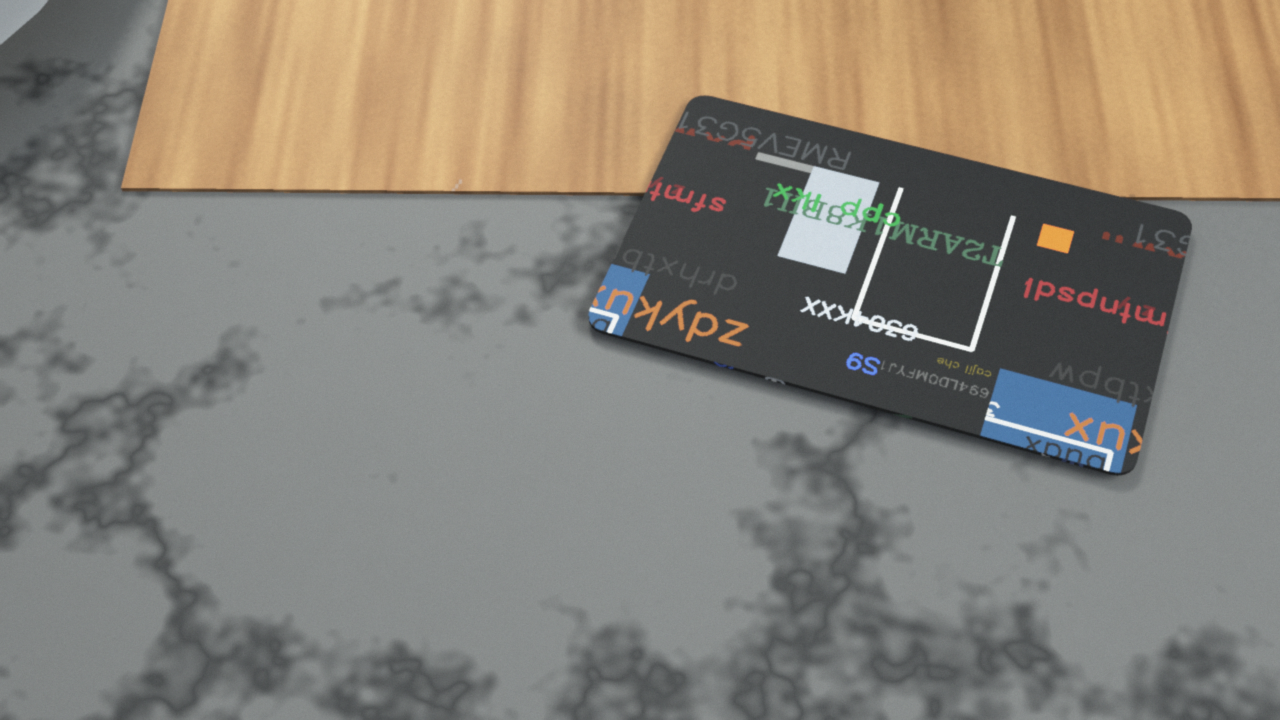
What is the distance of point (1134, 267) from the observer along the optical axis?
0.969 ft

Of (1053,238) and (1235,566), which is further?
(1053,238)

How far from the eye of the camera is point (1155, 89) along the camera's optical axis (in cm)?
32.0

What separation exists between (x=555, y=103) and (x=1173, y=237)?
10.5 cm

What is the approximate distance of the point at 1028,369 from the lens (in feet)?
0.930

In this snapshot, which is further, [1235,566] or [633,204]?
[633,204]

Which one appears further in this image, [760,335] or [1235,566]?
[760,335]

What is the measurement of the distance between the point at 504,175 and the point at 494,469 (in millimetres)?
58

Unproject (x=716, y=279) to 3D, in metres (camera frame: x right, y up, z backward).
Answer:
(0.012, 0.013, -0.295)

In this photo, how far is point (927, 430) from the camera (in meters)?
0.279

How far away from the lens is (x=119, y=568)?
0.266m

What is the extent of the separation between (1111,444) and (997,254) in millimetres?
39

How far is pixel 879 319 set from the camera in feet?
0.950

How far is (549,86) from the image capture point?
0.322 meters

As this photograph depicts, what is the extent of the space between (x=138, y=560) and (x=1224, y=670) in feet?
0.502

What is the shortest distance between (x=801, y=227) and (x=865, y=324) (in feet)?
0.072

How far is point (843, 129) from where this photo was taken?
31.4 centimetres

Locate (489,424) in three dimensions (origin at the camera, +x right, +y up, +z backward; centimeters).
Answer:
(-2.3, -1.0, -28.0)

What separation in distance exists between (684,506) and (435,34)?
108 mm

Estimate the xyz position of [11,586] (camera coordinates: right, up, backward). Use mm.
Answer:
(-89, -32, -264)

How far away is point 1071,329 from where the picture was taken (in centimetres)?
28.8
